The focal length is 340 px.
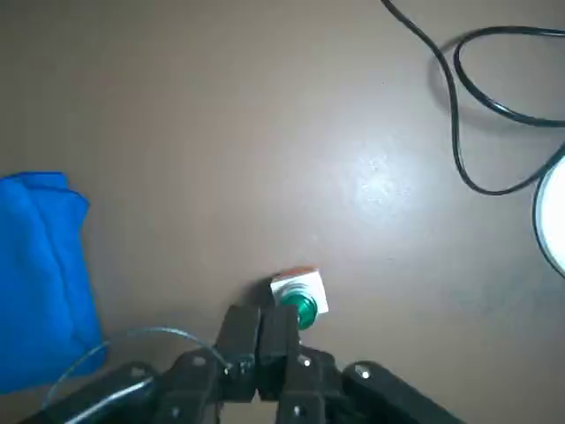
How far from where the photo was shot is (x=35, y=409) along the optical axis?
0.31m

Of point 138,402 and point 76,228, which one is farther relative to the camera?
point 76,228

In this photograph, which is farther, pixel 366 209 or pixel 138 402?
pixel 366 209

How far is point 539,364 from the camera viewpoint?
11.40 inches

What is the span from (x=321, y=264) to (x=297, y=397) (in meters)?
0.21

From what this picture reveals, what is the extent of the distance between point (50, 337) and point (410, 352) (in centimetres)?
30.0

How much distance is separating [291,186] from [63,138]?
204 millimetres

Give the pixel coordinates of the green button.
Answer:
(302, 306)

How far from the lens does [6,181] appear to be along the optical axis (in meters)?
0.27

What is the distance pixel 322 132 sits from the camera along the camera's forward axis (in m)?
0.29

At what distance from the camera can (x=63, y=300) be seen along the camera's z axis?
276 millimetres

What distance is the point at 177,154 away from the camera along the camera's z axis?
0.29 m

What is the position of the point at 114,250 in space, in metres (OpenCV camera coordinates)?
(-0.151, 0.031, 0.300)

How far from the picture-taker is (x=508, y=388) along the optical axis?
29.2cm

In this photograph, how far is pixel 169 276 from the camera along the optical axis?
0.983ft

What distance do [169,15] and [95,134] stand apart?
0.12 m

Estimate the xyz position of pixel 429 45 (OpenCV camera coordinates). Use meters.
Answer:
(0.118, -0.139, 0.277)

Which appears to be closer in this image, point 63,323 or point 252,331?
point 252,331
